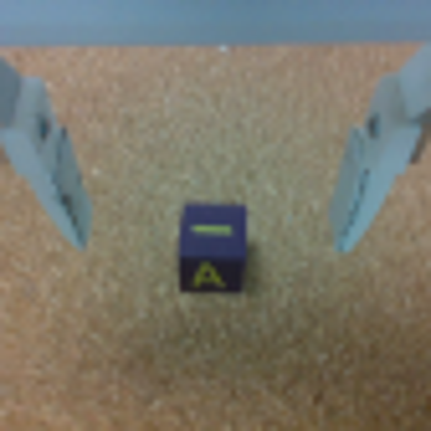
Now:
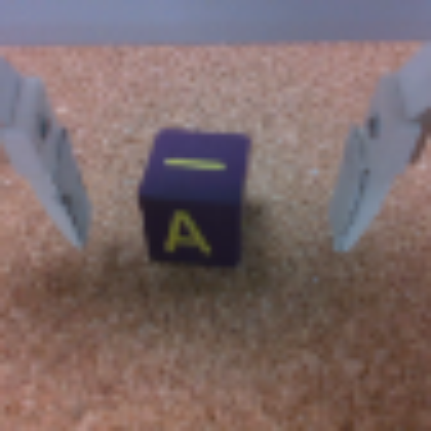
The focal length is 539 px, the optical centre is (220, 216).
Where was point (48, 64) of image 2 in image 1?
[75, 128]
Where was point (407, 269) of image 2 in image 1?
[354, 287]
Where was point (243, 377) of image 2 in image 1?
[253, 368]
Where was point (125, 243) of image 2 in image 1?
[161, 279]
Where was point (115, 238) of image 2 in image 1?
[153, 275]
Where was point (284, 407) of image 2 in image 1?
[280, 386]
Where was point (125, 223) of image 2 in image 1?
[158, 263]
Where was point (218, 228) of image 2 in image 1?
[229, 271]
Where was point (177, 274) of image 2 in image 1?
[200, 300]
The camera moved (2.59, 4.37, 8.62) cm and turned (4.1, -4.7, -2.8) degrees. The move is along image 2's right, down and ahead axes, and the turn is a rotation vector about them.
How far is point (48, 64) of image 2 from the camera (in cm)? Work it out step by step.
Same point in image 1: (75, 128)
Lens distortion: small
Corrected for the turn = (75, 128) rotated by (-4.1, 4.7, 2.8) degrees = (126, 163)
Parallax in y = 163 − 64 = 99 px
Pixels from centre = 163 − 216 = -53 px
Depth = (focal length × move down − pixels from centre × move ahead) ÷ parallax = (539 × 4.37 − (-53) × 8.62) ÷ 99 = (2355.43 − (-456.86)) ÷ 99 = 2812.29 ÷ 99 = 28.4 cm
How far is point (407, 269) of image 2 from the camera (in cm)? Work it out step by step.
Same point in image 1: (354, 287)
Lens distortion: small
Corrected for the turn = (354, 287) rotated by (-4.1, 4.7, 2.8) degrees = (399, 337)
Parallax in y = 337 − 269 = 68 px
Pixels from centre = 337 − 216 = 121 px
Depth = (focal length × move down − pixels from centre × move ahead) ÷ parallax = (539 × 4.37 − 121 × 8.62) ÷ 68 = (2355.43 − 1043.02) ÷ 68 = 1312.41 ÷ 68 = 19.3 cm
